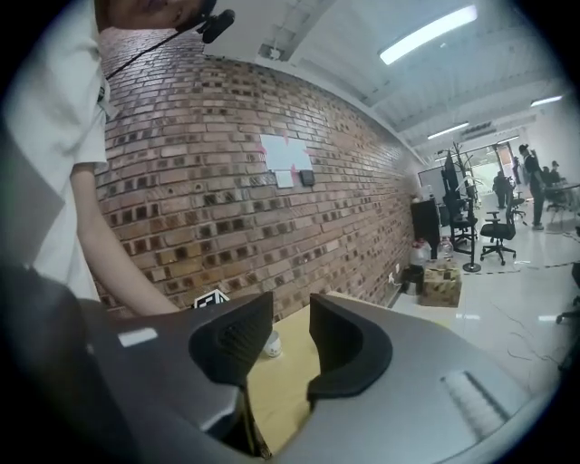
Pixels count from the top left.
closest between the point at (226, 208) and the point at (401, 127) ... the point at (226, 208)
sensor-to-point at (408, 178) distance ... 199.1 cm
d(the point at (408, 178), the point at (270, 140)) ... 265.5 cm
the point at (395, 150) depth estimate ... 182.8 cm
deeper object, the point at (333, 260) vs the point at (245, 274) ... the point at (333, 260)
